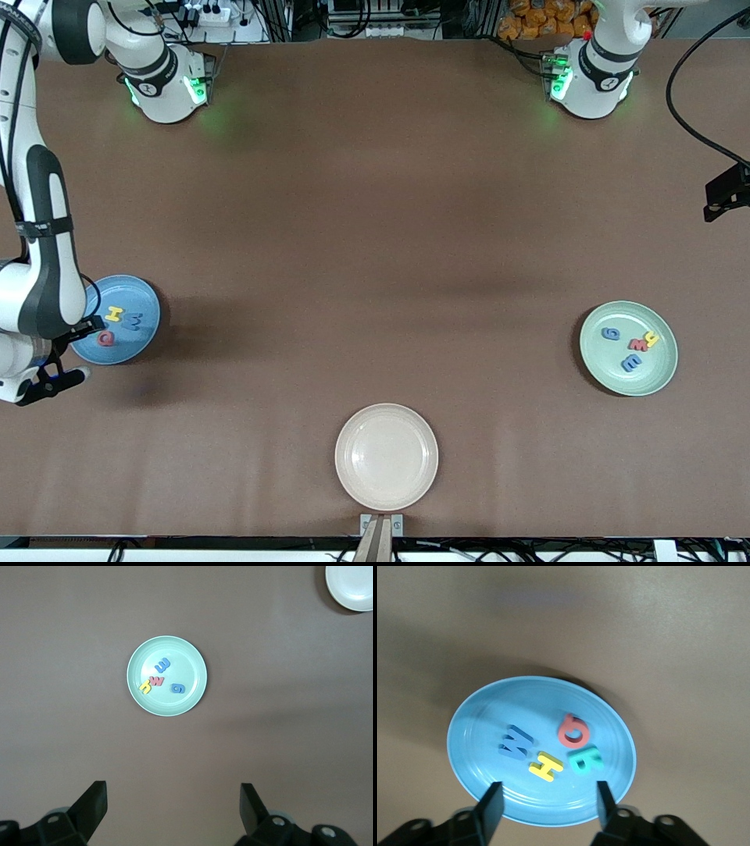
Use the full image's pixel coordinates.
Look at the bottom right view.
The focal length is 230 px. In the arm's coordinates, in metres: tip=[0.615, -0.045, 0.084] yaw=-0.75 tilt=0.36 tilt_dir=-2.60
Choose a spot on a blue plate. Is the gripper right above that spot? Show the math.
Blue plate: pixel (482, 735)
Spot straight below the gripper: (560, 732)
Error right in the image: about -0.087 m
Error up in the image: about -0.011 m
Image right, in the arm's axes = (cos(yaw), sin(yaw)) = (cos(-0.75), sin(-0.75)) = (0.732, -0.682)
Image up, in the arm's axes = (-sin(yaw), cos(yaw)) = (0.682, 0.732)
Move = error right * image right + error up * image up = -0.087 * (0.732, -0.682) + (-0.011) * (0.682, 0.732) = (-0.071, 0.051) m
Target = tip + move = (0.615, -0.045) + (-0.071, 0.051) = (0.544, 0.006) m
Length of the move = sqrt((-0.071)^2 + 0.051^2) = 0.087 m
Lined up (within 0.02 m)? 0.087 >= 0.02, so no
